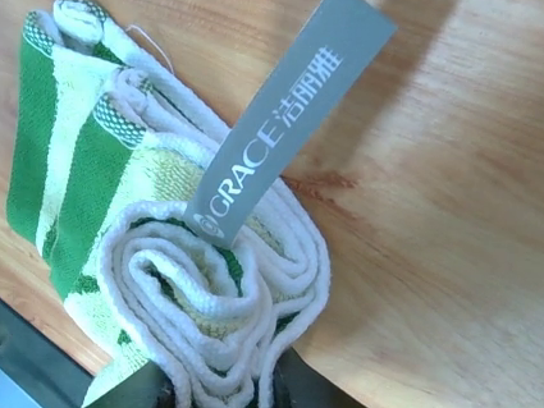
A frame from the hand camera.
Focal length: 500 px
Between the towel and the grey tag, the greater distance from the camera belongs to the towel.
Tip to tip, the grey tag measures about 5 centimeters.
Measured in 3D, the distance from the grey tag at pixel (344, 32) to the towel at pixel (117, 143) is 6 centimeters.
